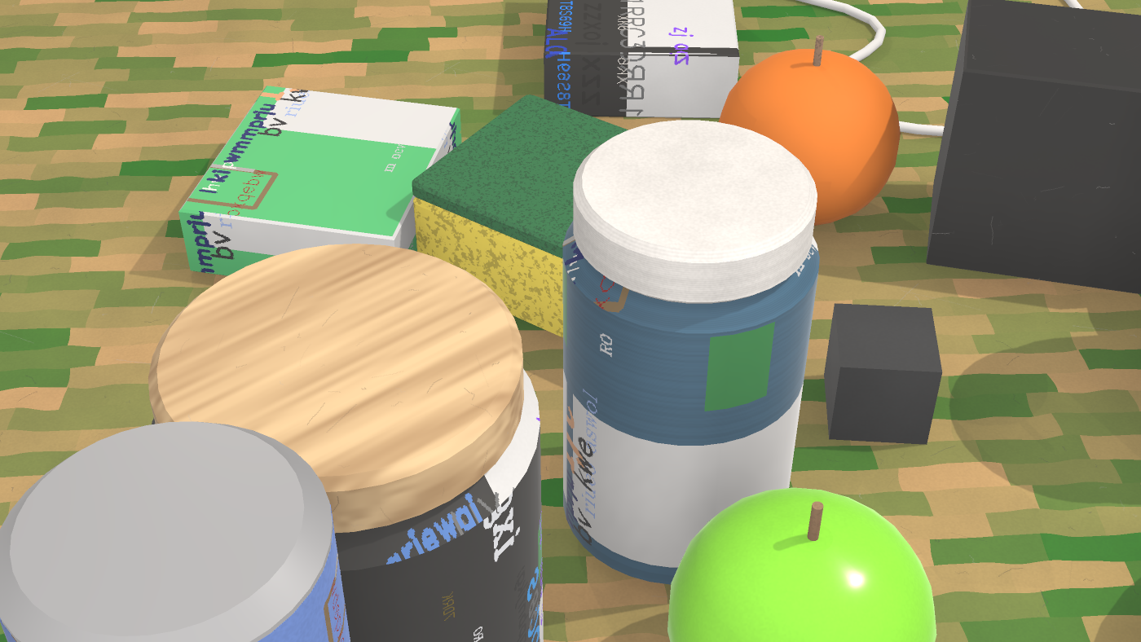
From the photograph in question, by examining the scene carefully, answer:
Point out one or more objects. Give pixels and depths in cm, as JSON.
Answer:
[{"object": "cube", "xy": [882, 373], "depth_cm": 42.4}, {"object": "jar", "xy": [383, 427], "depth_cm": 28.4}]

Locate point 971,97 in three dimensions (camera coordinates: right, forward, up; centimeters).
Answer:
(12.2, 46.2, 6.8)

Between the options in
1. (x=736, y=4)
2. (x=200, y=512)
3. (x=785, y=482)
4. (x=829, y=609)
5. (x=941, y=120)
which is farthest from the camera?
(x=736, y=4)

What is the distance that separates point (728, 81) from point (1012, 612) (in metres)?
0.24

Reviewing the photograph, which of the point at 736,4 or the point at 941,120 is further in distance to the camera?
the point at 736,4

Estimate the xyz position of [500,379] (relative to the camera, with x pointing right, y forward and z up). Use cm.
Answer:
(-1.4, 29.4, -1.1)

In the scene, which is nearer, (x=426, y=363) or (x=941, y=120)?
(x=426, y=363)

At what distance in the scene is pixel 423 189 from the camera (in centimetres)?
47.4

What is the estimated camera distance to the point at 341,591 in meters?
0.25

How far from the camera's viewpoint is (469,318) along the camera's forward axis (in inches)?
12.14

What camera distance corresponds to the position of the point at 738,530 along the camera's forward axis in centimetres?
34.3

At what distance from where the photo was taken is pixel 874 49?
24.03 inches

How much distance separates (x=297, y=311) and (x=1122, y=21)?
30.1cm

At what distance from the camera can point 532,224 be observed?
458mm

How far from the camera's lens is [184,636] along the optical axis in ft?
0.72

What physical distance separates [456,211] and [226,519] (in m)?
0.24

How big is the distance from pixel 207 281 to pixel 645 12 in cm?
19.9

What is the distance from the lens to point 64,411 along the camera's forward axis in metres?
0.45
